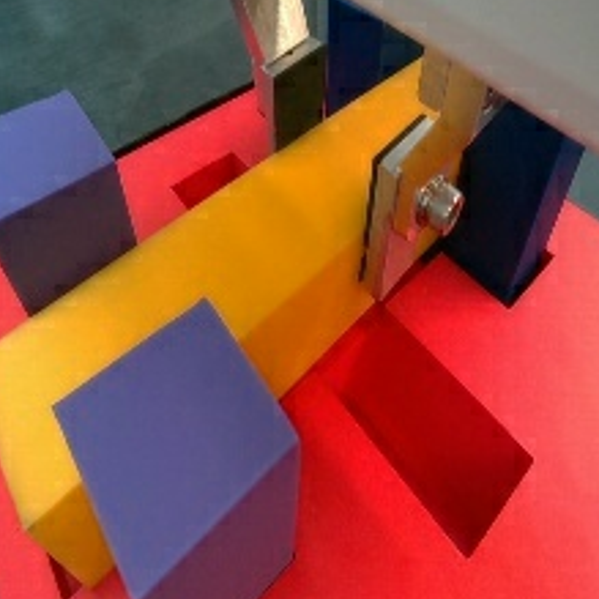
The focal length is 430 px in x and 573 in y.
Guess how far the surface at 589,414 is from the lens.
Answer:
13.2 cm.
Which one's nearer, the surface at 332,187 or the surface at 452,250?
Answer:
The surface at 332,187.
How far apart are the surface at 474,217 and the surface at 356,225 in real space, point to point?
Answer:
5.7 cm.
